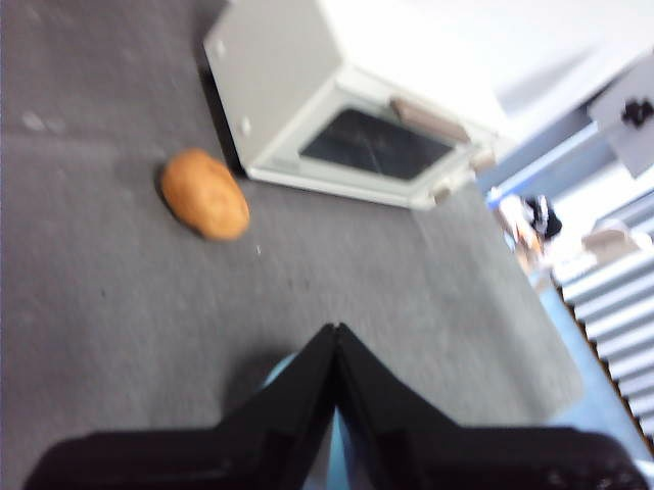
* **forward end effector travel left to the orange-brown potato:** 12.1 in
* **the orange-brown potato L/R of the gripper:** left
